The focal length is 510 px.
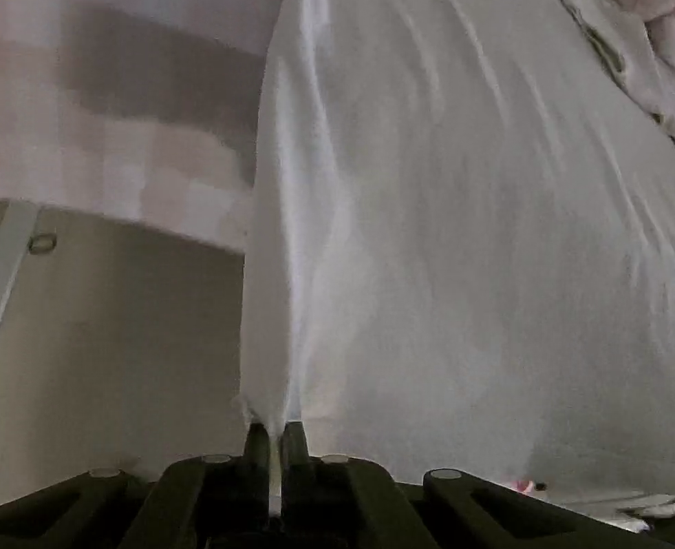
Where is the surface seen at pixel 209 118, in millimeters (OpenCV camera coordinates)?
(-54, -68, 211)

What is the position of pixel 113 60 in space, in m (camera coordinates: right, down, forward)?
(-0.089, -0.090, 0.184)

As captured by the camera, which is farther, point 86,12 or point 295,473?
point 86,12

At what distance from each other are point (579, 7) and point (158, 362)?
0.816 meters

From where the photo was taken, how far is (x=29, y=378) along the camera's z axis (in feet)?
2.361

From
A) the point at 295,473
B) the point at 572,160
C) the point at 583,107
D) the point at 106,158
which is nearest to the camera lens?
the point at 295,473

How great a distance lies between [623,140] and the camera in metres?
0.370

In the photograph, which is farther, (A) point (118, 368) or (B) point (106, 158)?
(A) point (118, 368)

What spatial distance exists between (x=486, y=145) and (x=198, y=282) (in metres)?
0.755

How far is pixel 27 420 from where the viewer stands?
69.4 cm

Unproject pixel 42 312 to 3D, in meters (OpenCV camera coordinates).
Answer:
(-0.496, 0.058, 0.767)

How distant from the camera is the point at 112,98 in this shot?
0.655 ft

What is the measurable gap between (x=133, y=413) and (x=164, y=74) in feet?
2.377

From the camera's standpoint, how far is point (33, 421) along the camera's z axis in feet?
2.294

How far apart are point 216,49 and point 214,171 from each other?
6.6cm

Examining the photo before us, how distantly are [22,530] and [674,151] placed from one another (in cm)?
59.8

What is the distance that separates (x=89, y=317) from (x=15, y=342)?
0.139 meters

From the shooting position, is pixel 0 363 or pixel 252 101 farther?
pixel 0 363

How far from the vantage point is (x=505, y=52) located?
31.0 centimetres

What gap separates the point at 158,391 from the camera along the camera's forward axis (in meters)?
0.822

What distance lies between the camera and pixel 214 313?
3.019 feet

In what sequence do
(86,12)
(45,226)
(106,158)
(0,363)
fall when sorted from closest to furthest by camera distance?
(86,12), (106,158), (0,363), (45,226)

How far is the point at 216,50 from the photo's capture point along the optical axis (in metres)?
0.187
